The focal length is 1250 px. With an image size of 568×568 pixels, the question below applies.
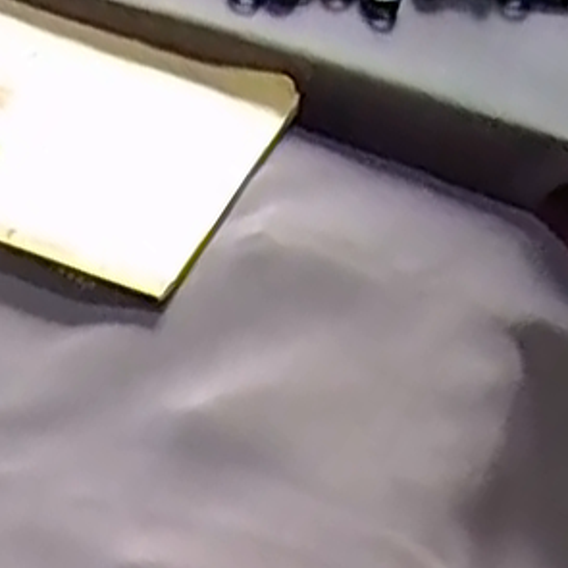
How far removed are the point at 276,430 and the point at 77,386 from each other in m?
0.068

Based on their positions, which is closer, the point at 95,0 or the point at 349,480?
the point at 349,480

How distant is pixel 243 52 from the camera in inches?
21.36

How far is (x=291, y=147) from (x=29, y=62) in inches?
4.76

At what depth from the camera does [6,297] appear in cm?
45.0

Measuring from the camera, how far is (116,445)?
1.327 feet

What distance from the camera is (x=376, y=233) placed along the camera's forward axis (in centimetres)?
48.2

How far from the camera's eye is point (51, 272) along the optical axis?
0.454 meters

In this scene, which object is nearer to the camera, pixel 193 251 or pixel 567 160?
pixel 193 251

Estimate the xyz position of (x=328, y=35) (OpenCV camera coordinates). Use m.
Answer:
(0.020, -0.111, 0.553)

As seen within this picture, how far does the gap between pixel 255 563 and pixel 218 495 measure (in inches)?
1.03

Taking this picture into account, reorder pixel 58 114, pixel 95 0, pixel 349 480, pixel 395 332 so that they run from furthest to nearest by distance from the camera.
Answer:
pixel 95 0, pixel 58 114, pixel 395 332, pixel 349 480

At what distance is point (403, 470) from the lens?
41.7 centimetres

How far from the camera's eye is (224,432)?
1.358 ft

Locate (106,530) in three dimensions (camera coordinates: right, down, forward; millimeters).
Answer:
(-54, 75, 380)

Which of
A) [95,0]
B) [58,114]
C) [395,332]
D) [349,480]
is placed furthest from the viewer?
[95,0]

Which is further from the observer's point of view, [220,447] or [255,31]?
[255,31]

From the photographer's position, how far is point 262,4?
1.848ft

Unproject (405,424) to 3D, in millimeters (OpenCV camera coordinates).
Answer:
(40, 47, 428)

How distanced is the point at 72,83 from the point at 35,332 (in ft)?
0.448

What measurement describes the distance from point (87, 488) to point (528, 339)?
0.580 feet

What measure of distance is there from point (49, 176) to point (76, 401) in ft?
0.355

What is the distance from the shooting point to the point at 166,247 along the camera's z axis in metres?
0.462
